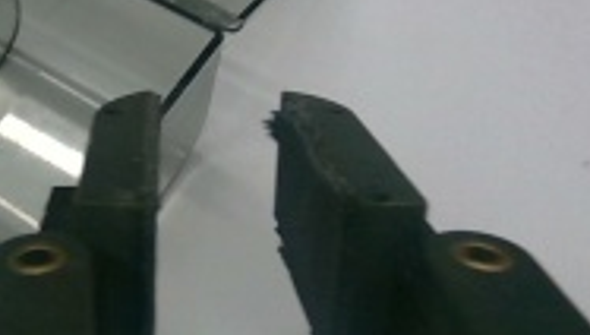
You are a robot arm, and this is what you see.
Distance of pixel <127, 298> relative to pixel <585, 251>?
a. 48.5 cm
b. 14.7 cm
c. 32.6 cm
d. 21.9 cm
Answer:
b
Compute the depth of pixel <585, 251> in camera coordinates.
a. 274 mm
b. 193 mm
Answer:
b
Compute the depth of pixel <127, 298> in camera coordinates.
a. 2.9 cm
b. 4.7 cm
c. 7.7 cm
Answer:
c
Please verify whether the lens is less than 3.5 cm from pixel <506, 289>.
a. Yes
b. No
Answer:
b
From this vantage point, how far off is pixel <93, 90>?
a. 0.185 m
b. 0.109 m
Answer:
a
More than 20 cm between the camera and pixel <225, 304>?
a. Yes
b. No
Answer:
b
